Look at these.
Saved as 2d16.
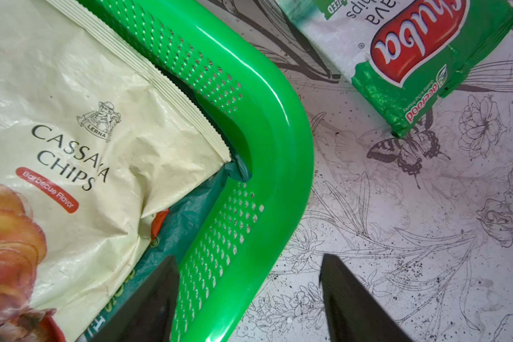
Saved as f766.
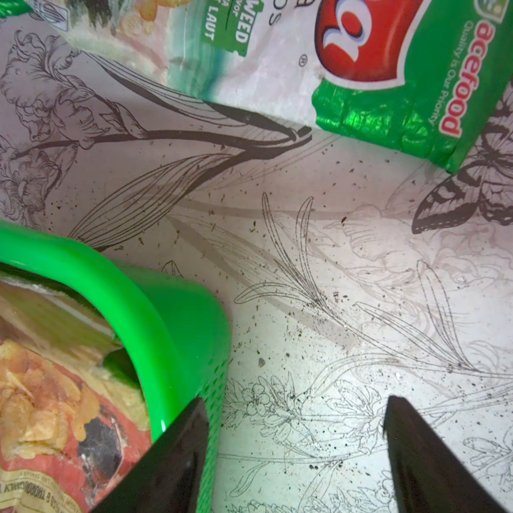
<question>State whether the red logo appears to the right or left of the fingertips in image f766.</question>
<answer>right</answer>
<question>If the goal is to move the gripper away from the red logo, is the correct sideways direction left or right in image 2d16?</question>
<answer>left</answer>
